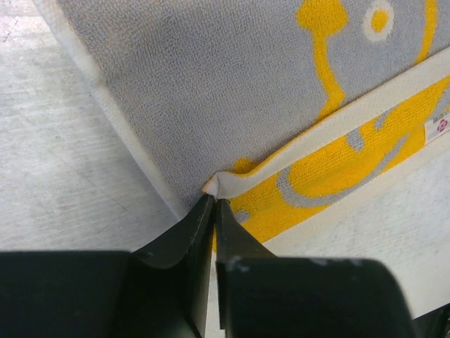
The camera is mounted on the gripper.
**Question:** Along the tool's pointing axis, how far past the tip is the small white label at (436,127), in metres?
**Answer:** That'd be 0.068 m.

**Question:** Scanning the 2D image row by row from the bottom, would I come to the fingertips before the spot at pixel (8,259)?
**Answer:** No.

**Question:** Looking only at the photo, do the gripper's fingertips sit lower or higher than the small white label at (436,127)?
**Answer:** In the photo, the gripper's fingertips appear lower than the small white label at (436,127).

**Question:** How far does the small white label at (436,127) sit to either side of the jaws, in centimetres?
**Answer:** Should be 15.5 cm to the right.

